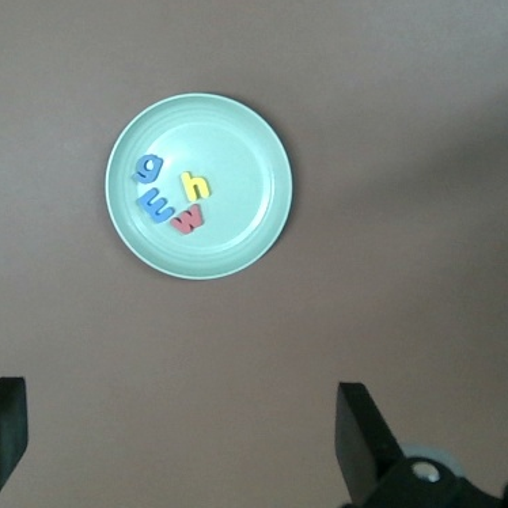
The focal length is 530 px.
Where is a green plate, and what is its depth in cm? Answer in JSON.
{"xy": [198, 170], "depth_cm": 58.1}
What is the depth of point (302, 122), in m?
0.577
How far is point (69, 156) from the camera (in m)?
0.589
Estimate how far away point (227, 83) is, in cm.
57.4
